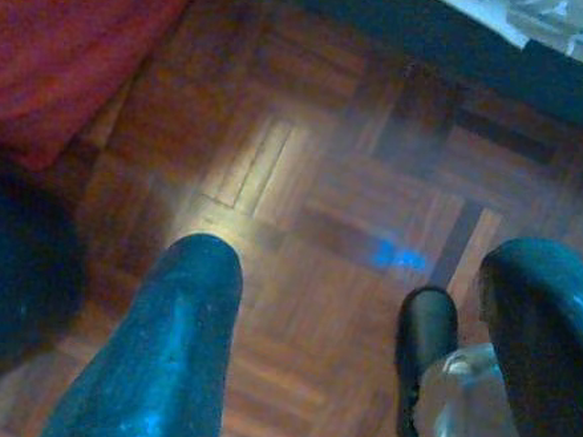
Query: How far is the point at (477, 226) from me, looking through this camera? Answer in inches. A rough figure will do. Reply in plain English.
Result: Along the camera's viewing axis, the point at (477, 226) is 25 inches out.
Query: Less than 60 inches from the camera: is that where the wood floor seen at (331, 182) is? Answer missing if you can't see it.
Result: Yes
